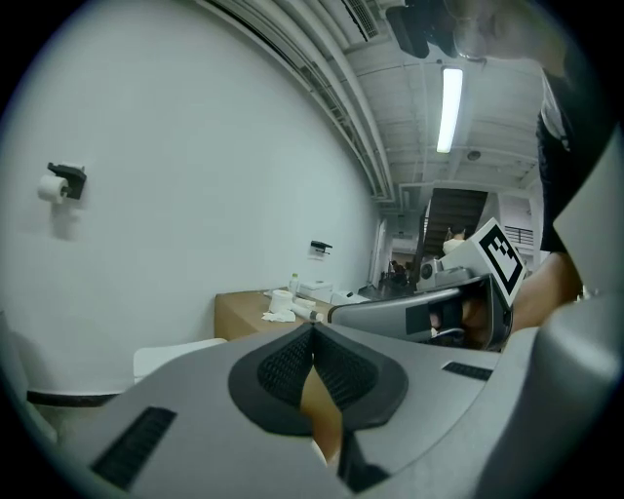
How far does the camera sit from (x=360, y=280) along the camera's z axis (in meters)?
3.054

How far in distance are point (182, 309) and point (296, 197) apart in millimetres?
1089

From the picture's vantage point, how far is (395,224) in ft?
13.191

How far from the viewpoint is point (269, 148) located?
88.5cm

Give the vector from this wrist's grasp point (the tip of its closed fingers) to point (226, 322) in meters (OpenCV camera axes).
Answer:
(-0.397, 0.285, 0.490)

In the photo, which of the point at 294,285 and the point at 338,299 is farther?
the point at 338,299

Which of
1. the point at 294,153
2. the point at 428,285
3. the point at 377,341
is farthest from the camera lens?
the point at 294,153

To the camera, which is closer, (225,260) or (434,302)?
(434,302)

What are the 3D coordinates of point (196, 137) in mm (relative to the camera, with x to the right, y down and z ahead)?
(-561, -560, 515)

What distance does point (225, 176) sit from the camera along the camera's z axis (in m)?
0.692

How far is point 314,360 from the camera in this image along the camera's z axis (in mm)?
99

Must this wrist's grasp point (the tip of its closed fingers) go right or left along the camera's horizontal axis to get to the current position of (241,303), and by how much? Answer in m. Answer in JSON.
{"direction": "left", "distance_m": 0.353}

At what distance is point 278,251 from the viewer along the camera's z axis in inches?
42.52

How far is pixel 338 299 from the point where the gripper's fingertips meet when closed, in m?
1.750

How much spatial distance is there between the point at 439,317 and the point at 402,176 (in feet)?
11.216

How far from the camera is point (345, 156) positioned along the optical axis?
1.867m

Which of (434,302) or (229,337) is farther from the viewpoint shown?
(229,337)

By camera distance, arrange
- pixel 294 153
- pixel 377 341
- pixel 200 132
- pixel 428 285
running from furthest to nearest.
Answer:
pixel 294 153 → pixel 200 132 → pixel 428 285 → pixel 377 341

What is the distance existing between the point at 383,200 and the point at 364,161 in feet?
4.692

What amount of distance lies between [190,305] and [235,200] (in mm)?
616

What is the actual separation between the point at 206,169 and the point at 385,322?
89.4 cm

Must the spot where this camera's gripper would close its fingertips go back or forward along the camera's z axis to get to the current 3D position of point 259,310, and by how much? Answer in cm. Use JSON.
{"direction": "forward", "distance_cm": 55.3}

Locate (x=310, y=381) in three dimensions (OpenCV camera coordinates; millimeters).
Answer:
(3, 357, 322)

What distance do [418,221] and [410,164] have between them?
2.108 m

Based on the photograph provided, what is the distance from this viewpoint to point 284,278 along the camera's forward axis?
115.8 centimetres

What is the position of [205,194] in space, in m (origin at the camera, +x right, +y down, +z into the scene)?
(-0.521, -0.280, 0.622)

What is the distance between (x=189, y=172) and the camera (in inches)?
21.12
